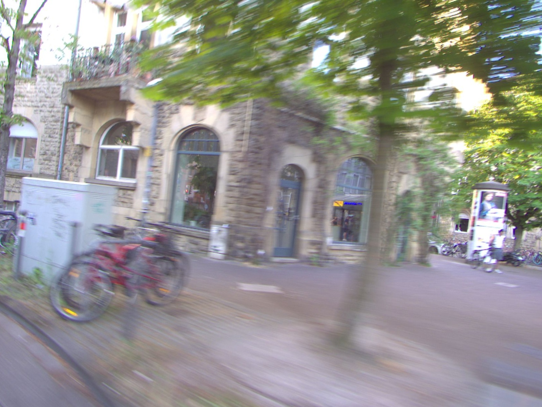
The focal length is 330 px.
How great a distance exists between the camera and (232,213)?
8739 millimetres

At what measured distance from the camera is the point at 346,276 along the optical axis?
342 inches

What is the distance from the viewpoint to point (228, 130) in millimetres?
8998

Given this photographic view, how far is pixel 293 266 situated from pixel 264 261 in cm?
89

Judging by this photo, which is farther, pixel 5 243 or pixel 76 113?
pixel 76 113

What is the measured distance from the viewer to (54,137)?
39.2ft

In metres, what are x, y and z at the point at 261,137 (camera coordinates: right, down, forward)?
(-0.27, -1.66, 8.83)

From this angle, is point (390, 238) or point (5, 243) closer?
point (390, 238)

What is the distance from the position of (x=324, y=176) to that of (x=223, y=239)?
3.63 metres

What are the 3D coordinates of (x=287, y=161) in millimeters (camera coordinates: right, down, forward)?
(452, -1100, 9335)

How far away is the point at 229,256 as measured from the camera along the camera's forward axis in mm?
8611

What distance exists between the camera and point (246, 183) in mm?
8677

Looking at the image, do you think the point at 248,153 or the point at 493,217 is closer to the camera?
the point at 248,153

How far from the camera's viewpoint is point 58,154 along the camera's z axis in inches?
471

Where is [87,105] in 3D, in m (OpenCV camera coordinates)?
(-6.16, -3.15, 11.11)

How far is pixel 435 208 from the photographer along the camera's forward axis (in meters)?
13.1

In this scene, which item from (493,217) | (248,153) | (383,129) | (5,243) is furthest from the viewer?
(493,217)

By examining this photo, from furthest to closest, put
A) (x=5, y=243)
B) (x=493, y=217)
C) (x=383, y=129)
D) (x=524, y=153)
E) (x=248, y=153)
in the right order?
(x=493, y=217) > (x=248, y=153) > (x=5, y=243) > (x=524, y=153) > (x=383, y=129)

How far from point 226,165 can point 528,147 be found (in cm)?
639

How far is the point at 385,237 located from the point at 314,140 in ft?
18.5

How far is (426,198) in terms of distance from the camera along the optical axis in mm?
13129

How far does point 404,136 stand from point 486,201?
1634cm

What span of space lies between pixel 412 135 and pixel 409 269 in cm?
869
